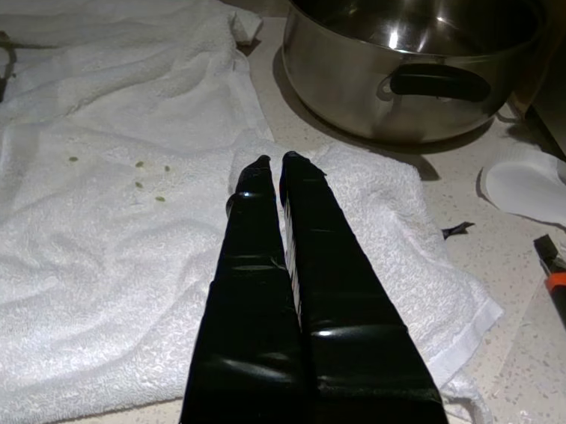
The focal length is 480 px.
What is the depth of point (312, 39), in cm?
44.7
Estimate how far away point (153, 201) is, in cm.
40.8
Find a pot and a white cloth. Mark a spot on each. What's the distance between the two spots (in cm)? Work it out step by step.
Pot: at (414, 25), depth ≈ 56.7 cm
White cloth: at (25, 327), depth ≈ 32.5 cm
Difference across the image ≈ 45.4 cm
Depth difference = 56.7 − 32.5 = 24.2 cm
Straight-line distance = √(difference across the image² + depth difference²) = √(45.4² + 24.2²) = 51.4 cm
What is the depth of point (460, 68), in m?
0.369
